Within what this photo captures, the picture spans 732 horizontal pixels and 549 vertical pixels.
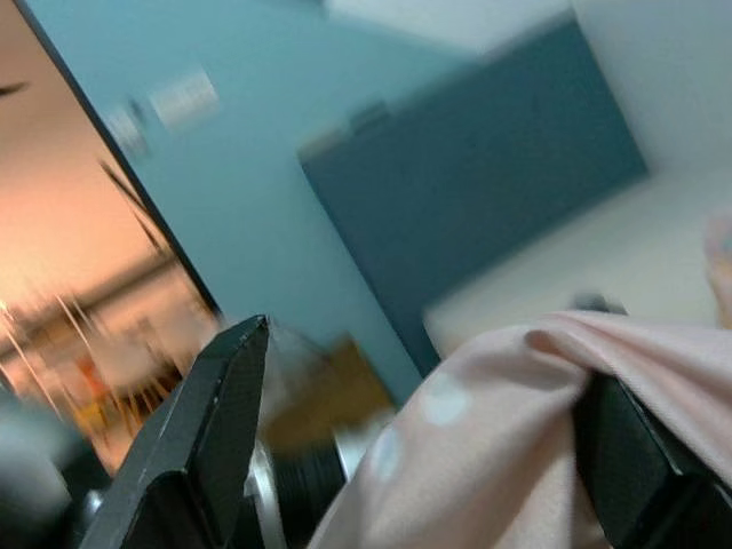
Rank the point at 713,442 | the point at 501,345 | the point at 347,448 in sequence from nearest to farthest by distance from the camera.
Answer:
the point at 713,442, the point at 501,345, the point at 347,448

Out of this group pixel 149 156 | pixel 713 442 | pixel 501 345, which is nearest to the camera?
pixel 713 442

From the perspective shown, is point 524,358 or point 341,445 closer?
point 524,358

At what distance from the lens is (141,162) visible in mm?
1052

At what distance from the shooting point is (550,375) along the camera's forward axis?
83 millimetres

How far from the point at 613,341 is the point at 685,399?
0.043 feet

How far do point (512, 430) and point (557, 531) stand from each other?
0.020 m

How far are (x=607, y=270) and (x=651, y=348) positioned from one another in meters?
0.800

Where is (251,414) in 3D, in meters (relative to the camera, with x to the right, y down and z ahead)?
(-0.023, 0.029, 0.093)

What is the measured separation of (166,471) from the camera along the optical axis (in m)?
0.065

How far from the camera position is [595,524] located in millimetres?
81

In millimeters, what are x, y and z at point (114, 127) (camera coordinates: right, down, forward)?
(-566, -319, 1037)

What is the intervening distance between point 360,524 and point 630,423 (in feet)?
0.202

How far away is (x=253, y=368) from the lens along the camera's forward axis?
0.096 meters

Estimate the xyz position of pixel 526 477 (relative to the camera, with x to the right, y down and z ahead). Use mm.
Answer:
(29, 37, 83)

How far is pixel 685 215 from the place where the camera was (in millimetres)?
811

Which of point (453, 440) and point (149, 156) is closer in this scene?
point (453, 440)

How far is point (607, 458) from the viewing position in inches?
3.02

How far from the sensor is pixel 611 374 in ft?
0.248

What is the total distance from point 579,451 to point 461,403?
22mm

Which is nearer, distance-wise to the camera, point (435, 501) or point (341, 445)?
point (435, 501)

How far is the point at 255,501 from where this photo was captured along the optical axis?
0.778ft

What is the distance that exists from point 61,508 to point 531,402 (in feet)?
0.745
